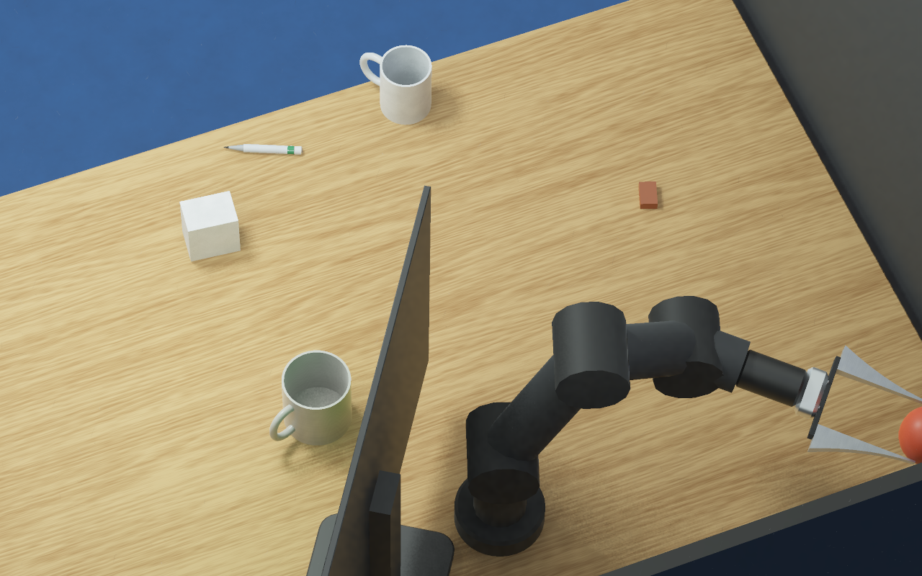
Along the camera's viewing axis, the pen at (267, 149) is 4.54 m out.
The 3D distance between the mug at (315, 399) and the surface at (671, 248) comes to 0.51 m.
The camera is separated from the block at (209, 226) by 4.40 m.
Looking through the camera, the surface at (382, 574) is about 4.06 m away.
Relative to the camera, the surface at (22, 184) sits at a depth of 5.56 m.
The camera sees the mug at (315, 399) at a depth of 4.34 m.
The camera sees the surface at (865, 254) at a depth of 4.48 m.
